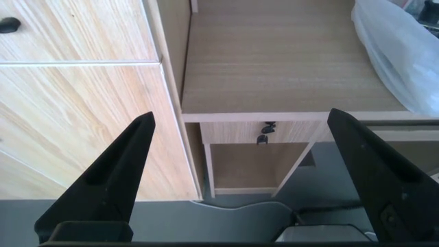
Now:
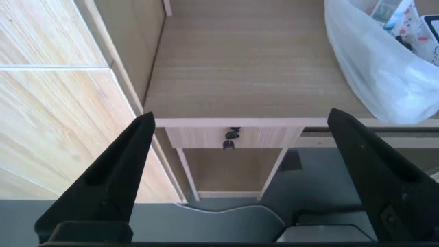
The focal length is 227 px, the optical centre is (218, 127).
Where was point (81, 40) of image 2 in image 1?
[138, 35]
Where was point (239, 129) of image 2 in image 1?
[274, 123]
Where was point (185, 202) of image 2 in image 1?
[201, 199]
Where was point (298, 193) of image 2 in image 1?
[312, 188]
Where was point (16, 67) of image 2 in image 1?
[66, 63]
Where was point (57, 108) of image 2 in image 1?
[97, 105]
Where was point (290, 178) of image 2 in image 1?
[304, 174]
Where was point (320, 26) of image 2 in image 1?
[345, 22]
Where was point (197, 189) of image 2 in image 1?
[215, 186]
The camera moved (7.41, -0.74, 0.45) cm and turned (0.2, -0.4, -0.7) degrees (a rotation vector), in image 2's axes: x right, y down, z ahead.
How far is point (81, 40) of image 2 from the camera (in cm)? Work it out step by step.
Match in image 1: (138, 35)
Lens distortion: small
Corrected for the turn = (138, 35) rotated by (-0.2, 0.4, 0.7) degrees = (141, 35)
Parallax in x = 141 - 81 = 60 px
Pixels from centre = 141 - 218 = -77 px
Depth = (focal length × move right - pixels from centre × move ahead) / parallax = (227 × 7.41 - (-77) × 0.45) / 60 = (1682.07 - (-34.65)) / 60 = 1716.72 / 60 = 28.6 cm
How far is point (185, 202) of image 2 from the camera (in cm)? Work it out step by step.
Match in image 1: (201, 199)
Lens distortion: small
Corrected for the turn = (201, 199) rotated by (-0.2, 0.4, 0.7) degrees = (202, 200)
Parallax in x = 202 - 185 = 17 px
Pixels from centre = 202 - 218 = -16 px
Depth = (focal length × move right - pixels from centre × move ahead) / parallax = (227 × 7.41 - (-16) × 0.45) / 17 = (1682.07 - (-7.2)) / 17 = 1689.27 / 17 = 99.4 cm
